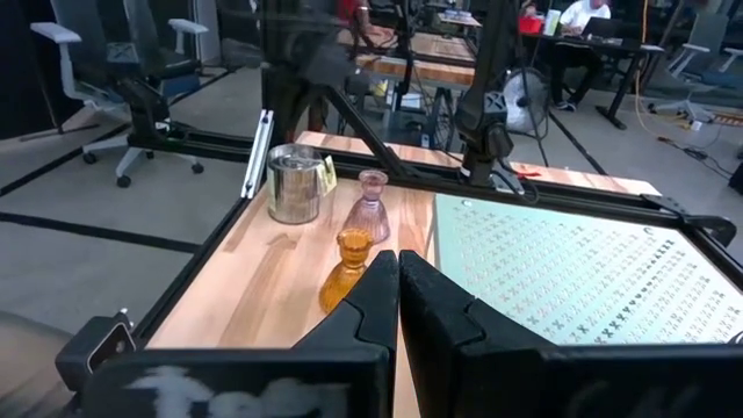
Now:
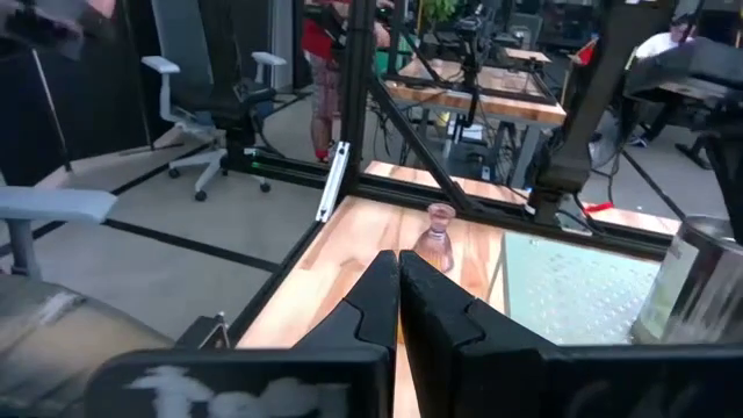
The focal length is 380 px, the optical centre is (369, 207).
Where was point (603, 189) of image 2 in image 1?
[537, 151]
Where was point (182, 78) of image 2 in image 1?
[83, 48]
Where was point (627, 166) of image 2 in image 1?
[555, 129]
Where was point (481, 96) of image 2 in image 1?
[415, 62]
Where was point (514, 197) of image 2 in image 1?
[450, 161]
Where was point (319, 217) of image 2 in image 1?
[245, 193]
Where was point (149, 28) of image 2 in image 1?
out of view
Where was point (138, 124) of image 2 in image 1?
[39, 104]
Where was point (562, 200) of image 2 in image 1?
[495, 161]
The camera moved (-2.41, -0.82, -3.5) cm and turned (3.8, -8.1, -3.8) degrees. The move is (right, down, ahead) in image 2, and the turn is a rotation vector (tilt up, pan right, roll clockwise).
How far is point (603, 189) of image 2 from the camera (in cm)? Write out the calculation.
Match in image 1: (537, 151)
Lens distortion: small
With the camera's turn undone = (537, 151) rotated by (-3.8, 8.1, 3.8) degrees = (607, 187)
Parallax in x = 607 − 603 = 4 px, too small to triangulate
Depth ≈ 294.8 cm
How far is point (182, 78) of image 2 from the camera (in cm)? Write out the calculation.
Match in image 1: (83, 48)
Lens distortion: small
With the camera's turn undone = (83, 48) rotated by (-3.8, 8.1, 3.8) degrees = (174, 74)
Parallax in x = 174 − 182 = -8 px, too small to triangulate
Depth ≈ 210.3 cm
